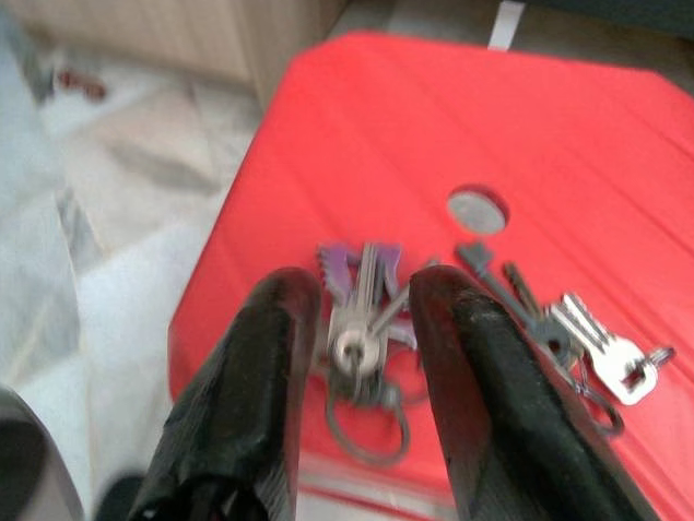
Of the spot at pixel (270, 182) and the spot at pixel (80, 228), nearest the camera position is the spot at pixel (270, 182).
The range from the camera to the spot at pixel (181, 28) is 728mm.
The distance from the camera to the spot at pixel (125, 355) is 645mm.
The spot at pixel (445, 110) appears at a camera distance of 255mm.
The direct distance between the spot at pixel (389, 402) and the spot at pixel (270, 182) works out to 130mm.
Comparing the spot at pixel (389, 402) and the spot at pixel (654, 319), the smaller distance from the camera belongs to the spot at pixel (389, 402).
